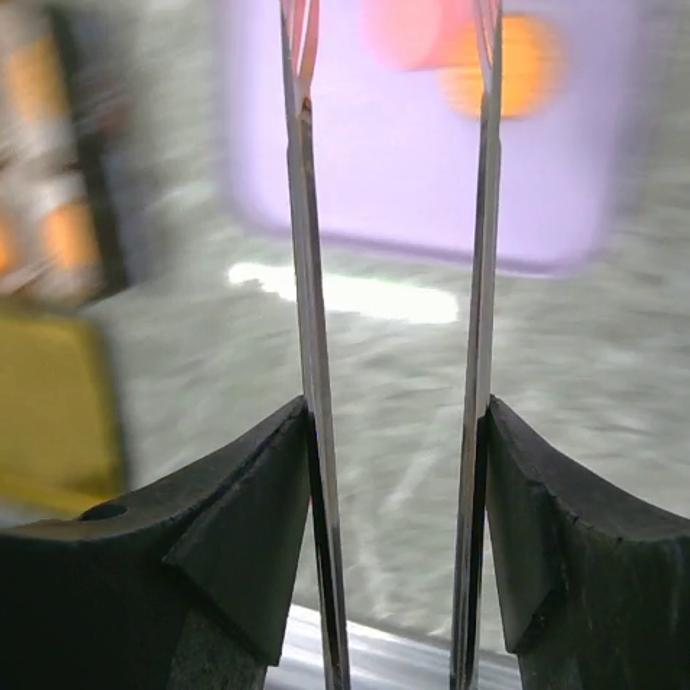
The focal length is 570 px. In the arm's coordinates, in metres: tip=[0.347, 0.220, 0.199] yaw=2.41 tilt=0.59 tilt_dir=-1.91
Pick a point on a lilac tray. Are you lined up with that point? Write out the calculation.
Lilac tray: pixel (395, 151)
Where the gripper would land: (494, 268)
Error right in the picture ≈ -0.056 m
Error up in the picture ≈ 0.063 m
Picture right, in the arm's axes = (cos(yaw), sin(yaw)) = (cos(2.41), sin(2.41)) = (-0.744, 0.668)
Picture up, in the arm's axes = (-sin(yaw), cos(yaw)) = (-0.668, -0.744)
Move = error right × picture right + error up × picture up = -0.056 × (-0.744, 0.668) + 0.063 × (-0.668, -0.744) = (0.000, -0.084) m
Target = tip + move = (0.347, 0.220) + (0.000, -0.084) = (0.347, 0.136) m
Length of the move = √(0.000² + (-0.084)²) = 0.084 m
Lined up (within 0.02 m)? 0.084 ≥ 0.02, so no
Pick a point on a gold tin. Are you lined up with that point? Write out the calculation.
Gold tin: pixel (28, 399)
Where the gripper would land: (494, 268)
Error right in the picture ≈ -0.364 m
Error up in the picture ≈ -0.123 m
Picture right, in the arm's axes = (cos(yaw), sin(yaw)) = (cos(2.41), sin(2.41)) = (-0.744, 0.668)
Picture up, in the arm's axes = (-sin(yaw), cos(yaw)) = (-0.668, -0.744)
Move = error right × picture right + error up × picture up = -0.364 × (-0.744, 0.668) + (-0.123) × (-0.668, -0.744) = (0.353, -0.152) m
Target = tip + move = (0.347, 0.220) + (0.353, -0.152) = (0.700, 0.068) m
Length of the move = √(0.353² + (-0.152)²) = 0.384 m
Lined up (within 0.02 m)? 0.384 ≥ 0.02, so no
